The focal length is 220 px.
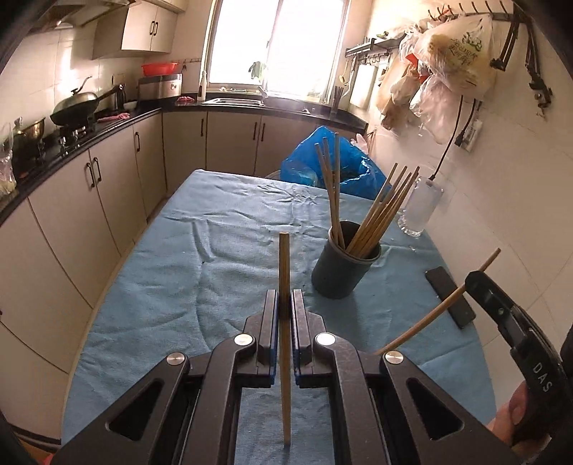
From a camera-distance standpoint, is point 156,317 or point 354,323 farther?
point 354,323

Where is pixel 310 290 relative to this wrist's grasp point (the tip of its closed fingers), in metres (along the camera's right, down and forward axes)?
(0.041, 0.047, 0.215)

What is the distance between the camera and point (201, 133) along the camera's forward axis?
1.326m

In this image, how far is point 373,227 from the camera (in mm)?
310

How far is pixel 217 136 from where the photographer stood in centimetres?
134.9

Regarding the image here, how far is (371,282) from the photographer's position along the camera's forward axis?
1.257 feet

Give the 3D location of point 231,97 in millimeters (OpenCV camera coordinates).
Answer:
(-460, -1230, 1584)

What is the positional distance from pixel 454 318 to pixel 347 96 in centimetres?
181.9

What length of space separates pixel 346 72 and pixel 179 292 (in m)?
1.929

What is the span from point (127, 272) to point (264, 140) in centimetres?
131.9

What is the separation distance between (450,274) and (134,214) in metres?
1.597

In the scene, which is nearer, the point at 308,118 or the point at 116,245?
the point at 116,245

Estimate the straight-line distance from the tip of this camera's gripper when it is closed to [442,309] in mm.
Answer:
126

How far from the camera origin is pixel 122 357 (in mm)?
192

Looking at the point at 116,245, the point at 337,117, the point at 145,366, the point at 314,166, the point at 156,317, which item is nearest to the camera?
the point at 145,366

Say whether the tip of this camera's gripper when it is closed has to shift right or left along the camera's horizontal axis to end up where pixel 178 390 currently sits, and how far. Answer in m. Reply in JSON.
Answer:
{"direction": "left", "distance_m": 0.033}

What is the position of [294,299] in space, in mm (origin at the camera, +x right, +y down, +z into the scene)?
(5, 30, 109)

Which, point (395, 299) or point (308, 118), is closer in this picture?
point (395, 299)

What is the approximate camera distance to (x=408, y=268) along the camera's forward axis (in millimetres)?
431

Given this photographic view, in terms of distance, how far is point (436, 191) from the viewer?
0.448 metres

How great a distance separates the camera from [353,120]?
4.874ft

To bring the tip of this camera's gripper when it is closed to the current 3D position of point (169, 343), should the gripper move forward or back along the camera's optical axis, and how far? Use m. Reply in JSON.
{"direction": "forward", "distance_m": 0.101}

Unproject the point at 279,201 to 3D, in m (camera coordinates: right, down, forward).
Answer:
(-0.014, -0.092, 0.526)

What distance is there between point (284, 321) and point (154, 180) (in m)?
1.641

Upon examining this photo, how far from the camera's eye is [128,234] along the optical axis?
3.716 feet

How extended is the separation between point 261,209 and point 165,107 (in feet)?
4.417

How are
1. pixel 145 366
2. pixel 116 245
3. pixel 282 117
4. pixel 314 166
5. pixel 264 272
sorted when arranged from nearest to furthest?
pixel 145 366 < pixel 264 272 < pixel 314 166 < pixel 116 245 < pixel 282 117
